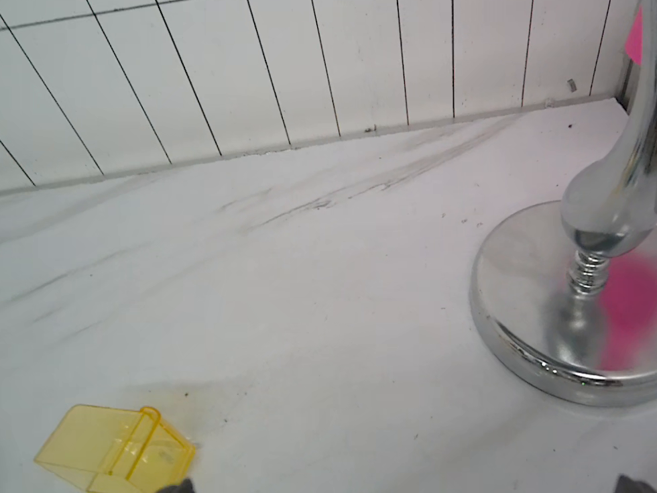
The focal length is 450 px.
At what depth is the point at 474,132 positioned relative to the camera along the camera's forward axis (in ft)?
1.445

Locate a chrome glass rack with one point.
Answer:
(527, 297)

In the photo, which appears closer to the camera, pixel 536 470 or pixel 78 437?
pixel 536 470

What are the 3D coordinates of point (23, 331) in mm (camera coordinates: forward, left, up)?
(385, 227, -61)

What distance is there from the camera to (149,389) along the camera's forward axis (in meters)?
0.321

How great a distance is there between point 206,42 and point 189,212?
0.146 m

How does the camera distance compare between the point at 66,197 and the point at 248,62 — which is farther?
the point at 66,197

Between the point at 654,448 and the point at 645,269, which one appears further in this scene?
the point at 645,269

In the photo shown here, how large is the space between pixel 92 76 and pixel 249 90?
143 millimetres

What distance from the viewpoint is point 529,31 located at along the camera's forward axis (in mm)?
405

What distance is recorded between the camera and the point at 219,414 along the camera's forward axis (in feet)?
0.970

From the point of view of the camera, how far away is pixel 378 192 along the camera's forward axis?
16.20 inches

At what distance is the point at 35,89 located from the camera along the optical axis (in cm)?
47.9

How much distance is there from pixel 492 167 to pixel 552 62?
0.126 meters

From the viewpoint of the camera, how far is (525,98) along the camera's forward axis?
44.6 cm

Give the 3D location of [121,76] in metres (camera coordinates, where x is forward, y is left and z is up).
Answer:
(0.464, 0.190, 0.150)

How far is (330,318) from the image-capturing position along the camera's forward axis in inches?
12.83
